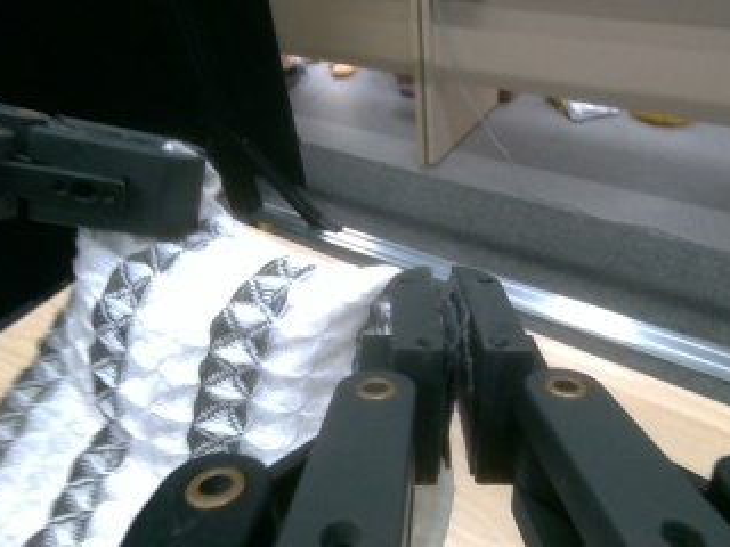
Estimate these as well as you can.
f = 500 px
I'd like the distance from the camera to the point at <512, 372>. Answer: 7.3 centimetres
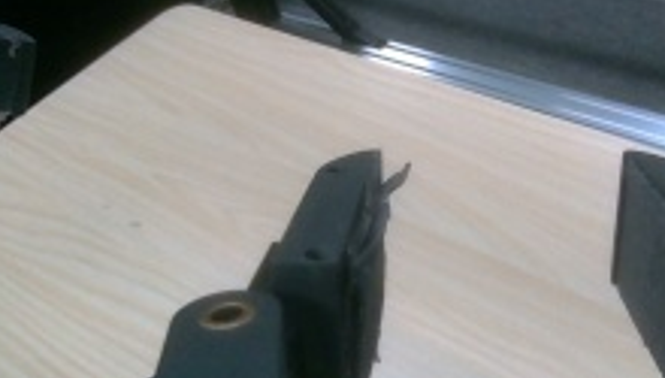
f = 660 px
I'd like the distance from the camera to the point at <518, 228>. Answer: 37.9 centimetres
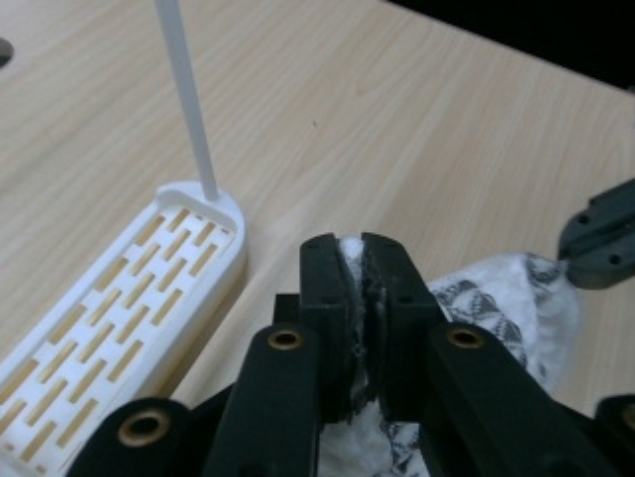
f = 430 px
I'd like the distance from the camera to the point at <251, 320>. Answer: 23.0 centimetres
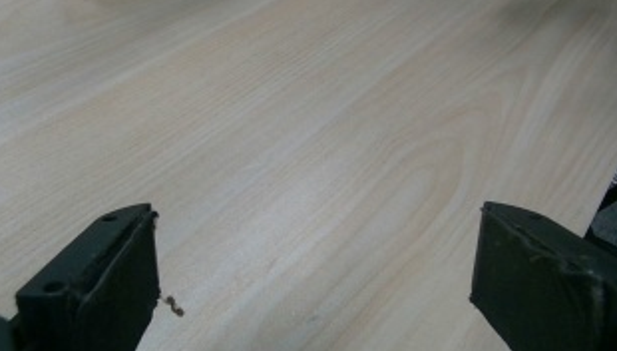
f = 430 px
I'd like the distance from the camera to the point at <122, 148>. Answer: 16.7 centimetres
